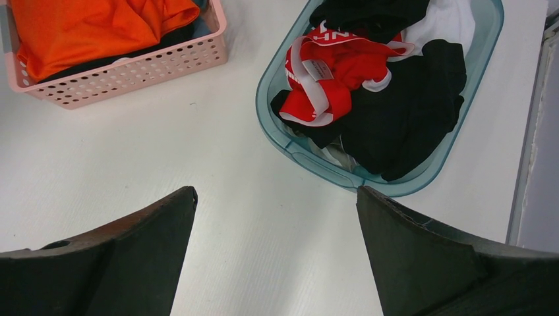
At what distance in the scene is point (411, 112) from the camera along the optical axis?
34.5cm

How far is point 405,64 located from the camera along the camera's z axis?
357 millimetres

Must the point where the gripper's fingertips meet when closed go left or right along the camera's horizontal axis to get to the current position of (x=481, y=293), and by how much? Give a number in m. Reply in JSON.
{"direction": "right", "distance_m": 0.044}

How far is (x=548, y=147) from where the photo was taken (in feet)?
1.424

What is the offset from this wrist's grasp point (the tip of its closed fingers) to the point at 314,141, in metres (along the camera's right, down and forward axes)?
(0.052, -0.040, 0.242)

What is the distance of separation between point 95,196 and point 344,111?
37.3cm

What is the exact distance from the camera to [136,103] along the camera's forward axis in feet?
1.477

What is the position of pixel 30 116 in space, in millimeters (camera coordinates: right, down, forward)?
(-391, -67, 446)

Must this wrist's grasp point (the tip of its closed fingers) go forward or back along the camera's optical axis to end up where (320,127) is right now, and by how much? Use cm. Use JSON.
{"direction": "forward", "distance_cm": 22.0}

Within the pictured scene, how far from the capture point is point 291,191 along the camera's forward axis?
0.416 metres

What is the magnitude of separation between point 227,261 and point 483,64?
0.433 meters

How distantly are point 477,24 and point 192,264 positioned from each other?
0.514m

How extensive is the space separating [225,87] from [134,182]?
199 millimetres

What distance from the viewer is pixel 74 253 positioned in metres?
0.063

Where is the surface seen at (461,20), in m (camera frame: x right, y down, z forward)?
(0.243, -0.183, 0.373)

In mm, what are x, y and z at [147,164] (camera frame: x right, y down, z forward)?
(-196, 9, 427)

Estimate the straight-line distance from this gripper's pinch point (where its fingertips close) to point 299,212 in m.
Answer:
0.268

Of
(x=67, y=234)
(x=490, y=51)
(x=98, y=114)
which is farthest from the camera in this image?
(x=98, y=114)

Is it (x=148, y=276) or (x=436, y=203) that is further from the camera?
(x=436, y=203)

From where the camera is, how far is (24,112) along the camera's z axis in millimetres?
447

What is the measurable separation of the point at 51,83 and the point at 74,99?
0.176 ft

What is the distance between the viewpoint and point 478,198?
1.357 ft

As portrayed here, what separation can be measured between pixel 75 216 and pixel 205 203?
19.0 cm

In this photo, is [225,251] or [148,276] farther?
[225,251]

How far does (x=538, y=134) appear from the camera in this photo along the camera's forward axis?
17.61 inches

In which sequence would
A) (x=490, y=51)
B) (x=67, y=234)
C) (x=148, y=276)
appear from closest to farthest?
(x=148, y=276) → (x=490, y=51) → (x=67, y=234)
